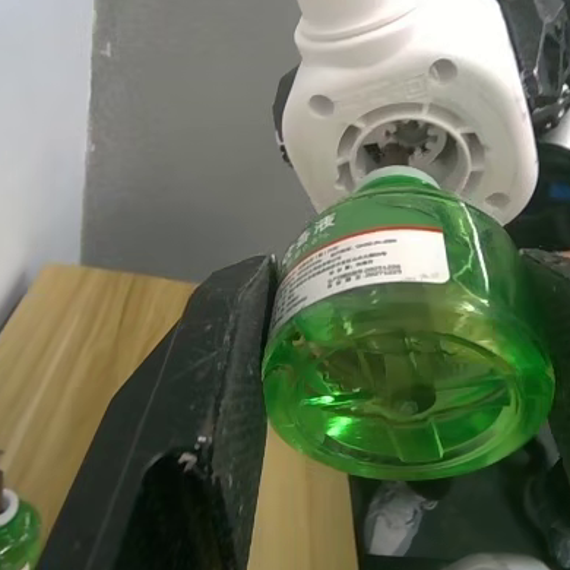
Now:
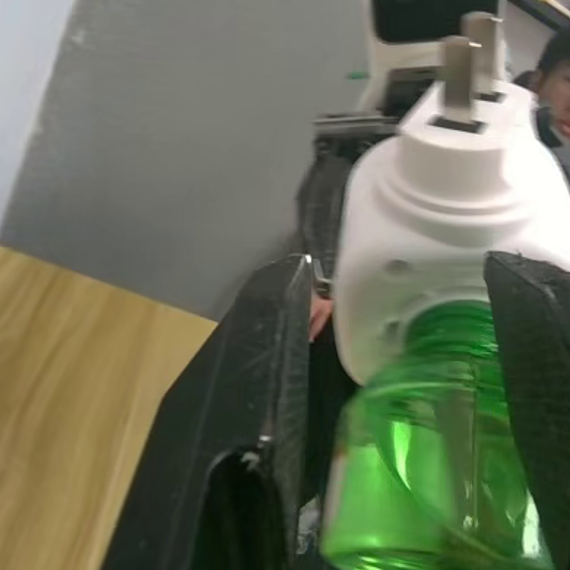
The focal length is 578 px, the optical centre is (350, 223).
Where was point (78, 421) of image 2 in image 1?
hidden
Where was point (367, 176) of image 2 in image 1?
moved
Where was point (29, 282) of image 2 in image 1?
[111, 294]
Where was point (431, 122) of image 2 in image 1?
moved
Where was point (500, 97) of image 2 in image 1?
moved
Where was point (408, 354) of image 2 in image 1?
moved
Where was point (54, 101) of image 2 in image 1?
[100, 118]
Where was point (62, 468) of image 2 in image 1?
hidden
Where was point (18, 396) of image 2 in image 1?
hidden
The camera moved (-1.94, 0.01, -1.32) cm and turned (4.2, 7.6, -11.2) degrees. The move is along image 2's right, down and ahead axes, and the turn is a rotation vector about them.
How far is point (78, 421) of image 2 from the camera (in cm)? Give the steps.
Same point in image 1: hidden, so can't triangulate
Depth by eye ≈ 42.5 cm
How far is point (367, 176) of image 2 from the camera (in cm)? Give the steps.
Same point in image 1: it moved, so can't triangulate
Depth by eye ≈ 11.5 cm
